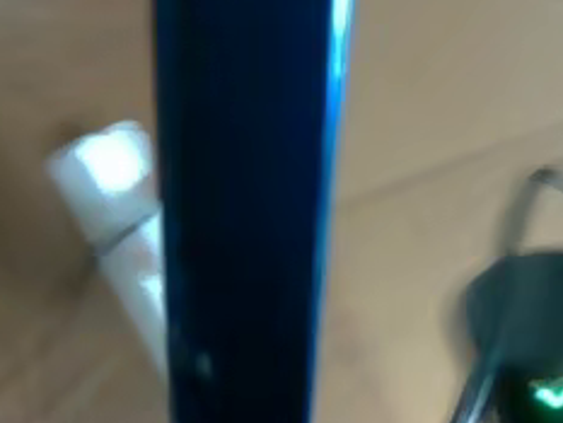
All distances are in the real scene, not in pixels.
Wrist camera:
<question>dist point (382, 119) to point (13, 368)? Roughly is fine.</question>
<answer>59 cm</answer>
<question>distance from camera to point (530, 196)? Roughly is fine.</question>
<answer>90 cm</answer>
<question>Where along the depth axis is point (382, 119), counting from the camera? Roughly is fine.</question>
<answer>92 cm</answer>
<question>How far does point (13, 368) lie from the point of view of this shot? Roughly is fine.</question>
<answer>44 cm</answer>
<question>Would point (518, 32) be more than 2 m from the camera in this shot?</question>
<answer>nope</answer>
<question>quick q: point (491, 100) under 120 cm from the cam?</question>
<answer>yep</answer>
